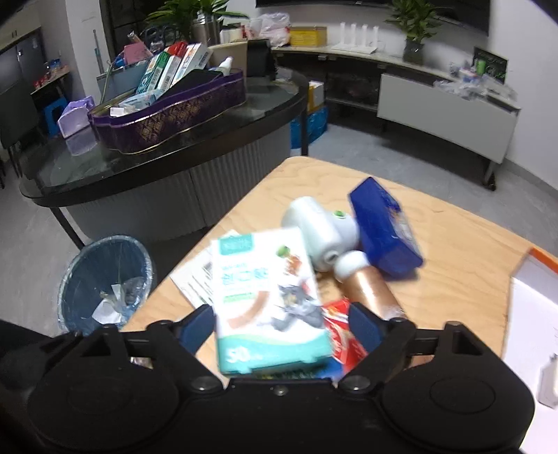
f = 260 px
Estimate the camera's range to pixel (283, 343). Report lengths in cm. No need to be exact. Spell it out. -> fifteen centimetres
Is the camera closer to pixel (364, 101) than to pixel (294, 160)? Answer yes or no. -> no
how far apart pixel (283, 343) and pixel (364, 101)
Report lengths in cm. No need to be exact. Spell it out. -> one hundred thirty-three centimetres
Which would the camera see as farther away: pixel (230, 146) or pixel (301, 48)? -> pixel (301, 48)
